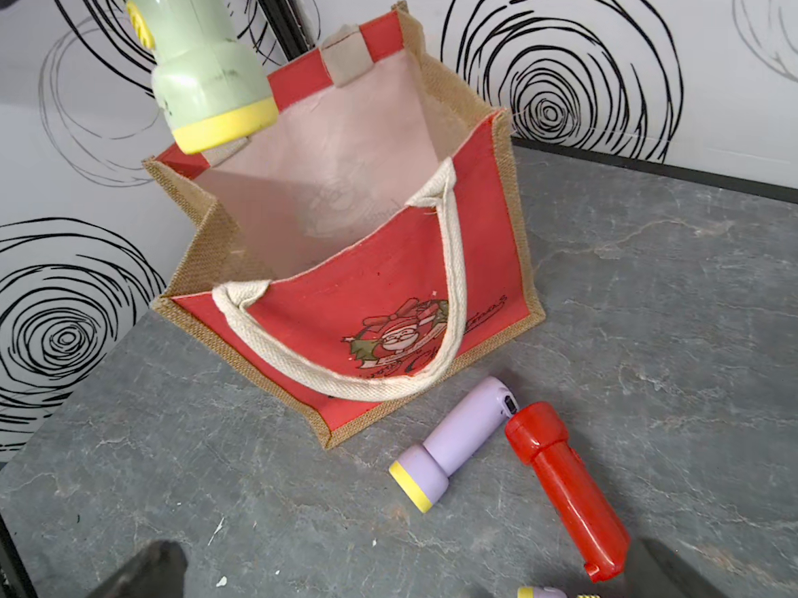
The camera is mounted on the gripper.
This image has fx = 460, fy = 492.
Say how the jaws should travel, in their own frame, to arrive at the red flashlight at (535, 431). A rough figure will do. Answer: Right 10 cm, down 16 cm and forward 22 cm
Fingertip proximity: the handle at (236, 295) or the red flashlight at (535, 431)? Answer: The handle
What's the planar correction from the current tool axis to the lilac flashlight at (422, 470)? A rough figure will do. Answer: Right 1 cm and down 19 cm
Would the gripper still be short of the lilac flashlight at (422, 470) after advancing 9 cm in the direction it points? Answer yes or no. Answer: Yes
